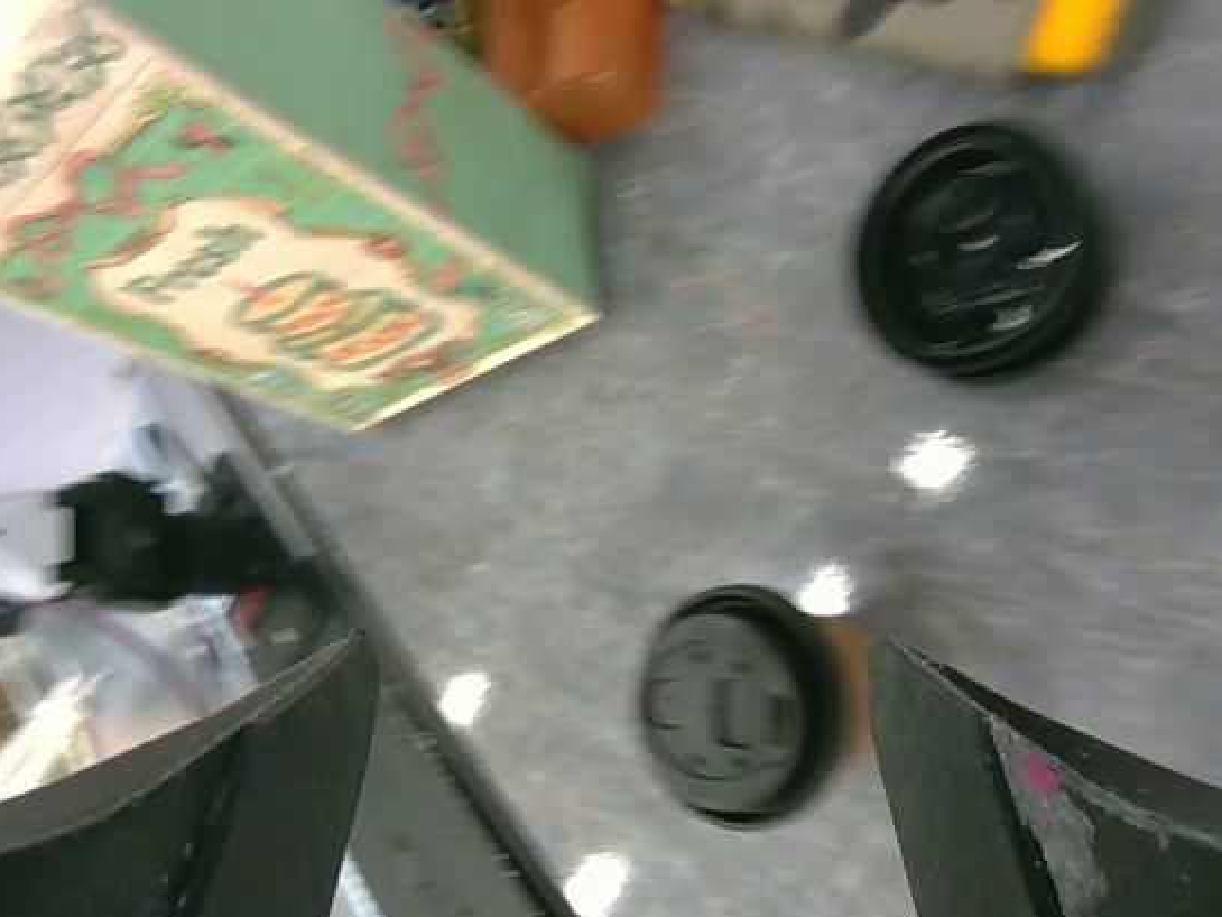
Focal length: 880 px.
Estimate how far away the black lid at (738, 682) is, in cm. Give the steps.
True size ~ 8.5 cm
Edges: (732, 589), (749, 826)
Size in pixels = sqrt((749 - 732)**2 + (826 - 589)**2) = 238 px
Distance from the camera = focal length * true size / size in pixels = 880 * 8.5 / 238 = 31.4 cm
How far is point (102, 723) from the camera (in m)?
0.82
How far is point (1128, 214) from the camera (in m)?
0.34
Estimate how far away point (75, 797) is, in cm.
8.5
